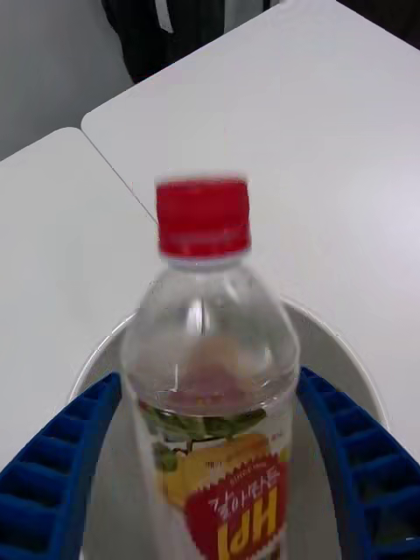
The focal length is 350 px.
Depth reading at pixel (352, 272)?
=> approx. 0.486 m
Checking: how far is pixel (333, 547) from my camera right now?
=> approx. 0.212 m
How much farther than pixel (104, 366) is pixel (335, 146) from the camera?
=> approx. 0.327 m
From the camera's point of view, which is nearer: pixel (73, 14) or pixel (389, 319)?
=> pixel (389, 319)
how far apart pixel (335, 146) and pixel (100, 41)
=> approx. 0.933 m
Tell me the distance between pixel (333, 547) and pixel (104, 366).
=> approx. 0.189 m
How far from the camera would you say pixel (100, 41) is?
=> approx. 1.089 m
